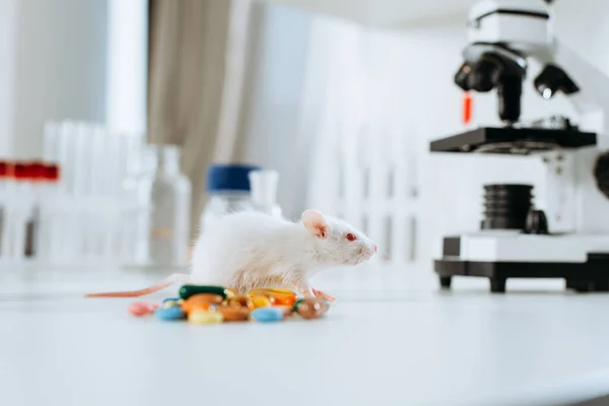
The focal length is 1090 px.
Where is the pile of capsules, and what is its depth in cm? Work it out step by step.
Location: (230, 307)
Endpoints: (129, 307), (328, 305)
Size in the image = sqrt((328 - 129)^2 + (307 - 305)^2) = 199 px
Actual size: about 8.3 cm
Distance = focal length * actual size / size in the image = 1090 * 8.3 / 199 = 45.5 cm
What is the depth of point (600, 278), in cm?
66.0
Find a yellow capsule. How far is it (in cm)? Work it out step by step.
Location: (276, 295)
Endpoints: (249, 292), (297, 298)
Size in the image = sqrt((297 - 249)^2 + (298 - 292)^2) = 48 px
Actual size: about 2.1 cm
Distance = focal length * actual size / size in the image = 1090 * 2.1 / 48 = 47.7 cm
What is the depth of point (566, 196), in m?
0.698
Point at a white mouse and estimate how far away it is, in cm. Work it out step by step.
Location: (268, 254)
Endpoints: (89, 294), (369, 240)
Size in the image = sqrt((369 - 89)^2 + (294 - 240)^2) = 285 px
Actual size: about 12.9 cm
Distance = focal length * actual size / size in the image = 1090 * 12.9 / 285 = 49.3 cm
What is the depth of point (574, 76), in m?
0.702
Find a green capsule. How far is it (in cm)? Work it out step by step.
Location: (201, 289)
Endpoints: (178, 292), (227, 290)
Size in the image = sqrt((227 - 178)^2 + (292 - 290)^2) = 49 px
Actual size: about 2.1 cm
Distance = focal length * actual size / size in the image = 1090 * 2.1 / 49 = 46.7 cm
